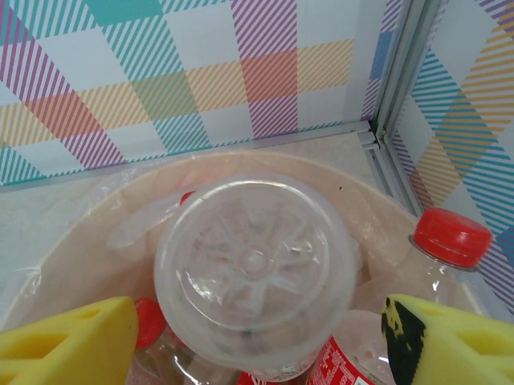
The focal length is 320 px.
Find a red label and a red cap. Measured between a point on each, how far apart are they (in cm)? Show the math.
Red label: at (332, 368), depth ≈ 16.6 cm
Red cap: at (452, 238), depth ≈ 14.1 cm
Offset in the image plane ≈ 8.7 cm
Depth offset = 16.6 - 14.1 = 2.5 cm
Straight-line distance = sqrt(offset in the image plane^2 + depth offset^2) = sqrt(8.7^2 + 2.5^2) = 9.1 cm
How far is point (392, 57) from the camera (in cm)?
49.8
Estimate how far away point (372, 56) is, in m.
0.505
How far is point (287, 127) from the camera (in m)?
0.615
